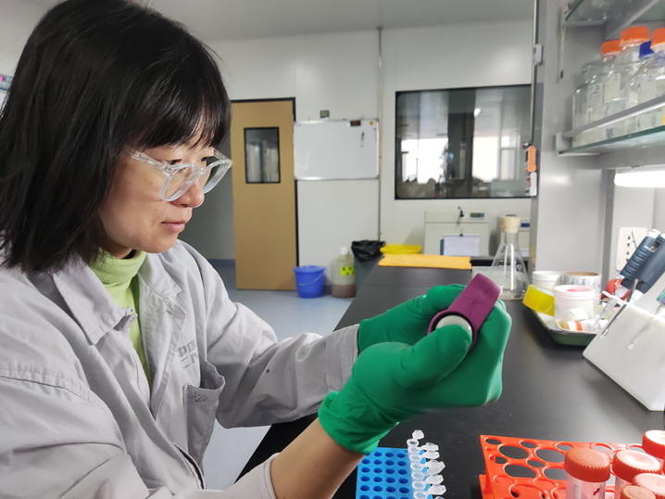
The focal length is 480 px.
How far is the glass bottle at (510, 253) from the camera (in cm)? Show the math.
Edge pixels: (500, 217), (512, 299)
Physical span ≈ 24.2 cm
Span in pixels = √((512 − 500)² + (299 − 217)²) = 83 px
Depth = focal length × physical span ÷ span in pixels = 480 × 24.2 ÷ 83 = 140.0 cm
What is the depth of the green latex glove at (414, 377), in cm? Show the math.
Edge pixels: (318, 417), (508, 337)
Physical span ≈ 16.6 cm
Span in pixels = √((508 − 318)² + (417 − 337)²) = 206 px
Depth = focal length × physical span ÷ span in pixels = 480 × 16.6 ÷ 206 = 38.7 cm
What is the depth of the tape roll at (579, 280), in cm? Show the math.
Edge pixels: (562, 279), (601, 286)
Physical span ≈ 9.4 cm
Span in pixels = √((601 − 562)² + (286 − 279)²) = 40 px
Depth = focal length × physical span ÷ span in pixels = 480 × 9.4 ÷ 40 = 112.8 cm
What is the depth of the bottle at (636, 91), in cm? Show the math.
Edge pixels: (640, 44), (640, 130)
Physical span ≈ 17.4 cm
Span in pixels = 130 − 44 = 86 px
Depth = focal length × physical span ÷ span in pixels = 480 × 17.4 ÷ 86 = 97.1 cm
